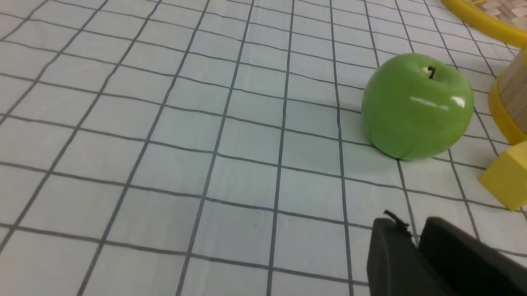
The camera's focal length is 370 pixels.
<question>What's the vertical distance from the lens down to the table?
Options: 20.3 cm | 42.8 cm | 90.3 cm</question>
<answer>20.3 cm</answer>
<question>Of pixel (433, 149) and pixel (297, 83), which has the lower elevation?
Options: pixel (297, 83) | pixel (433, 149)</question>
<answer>pixel (297, 83)</answer>
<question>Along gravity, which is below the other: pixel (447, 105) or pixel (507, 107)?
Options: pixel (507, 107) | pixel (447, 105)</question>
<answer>pixel (507, 107)</answer>
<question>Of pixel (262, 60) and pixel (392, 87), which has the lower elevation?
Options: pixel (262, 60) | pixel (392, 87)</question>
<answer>pixel (262, 60)</answer>
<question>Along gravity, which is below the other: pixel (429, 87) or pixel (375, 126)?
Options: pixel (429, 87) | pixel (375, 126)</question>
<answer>pixel (375, 126)</answer>
